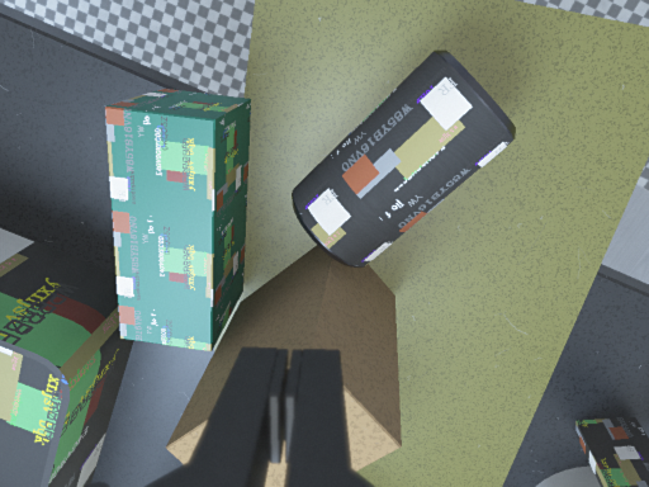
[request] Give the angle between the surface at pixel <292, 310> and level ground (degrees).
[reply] About 90 deg
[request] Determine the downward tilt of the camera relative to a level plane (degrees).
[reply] About 66 deg
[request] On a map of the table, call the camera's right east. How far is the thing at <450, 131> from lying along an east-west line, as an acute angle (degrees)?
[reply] About 45 deg
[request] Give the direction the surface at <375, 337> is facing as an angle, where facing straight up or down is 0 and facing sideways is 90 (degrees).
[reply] About 90 deg
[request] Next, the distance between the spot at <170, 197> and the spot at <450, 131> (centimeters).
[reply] About 15.1 cm
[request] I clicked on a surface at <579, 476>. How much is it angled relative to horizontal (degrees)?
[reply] About 90 deg
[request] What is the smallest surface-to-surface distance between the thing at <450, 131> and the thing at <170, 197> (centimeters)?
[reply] About 3.6 cm
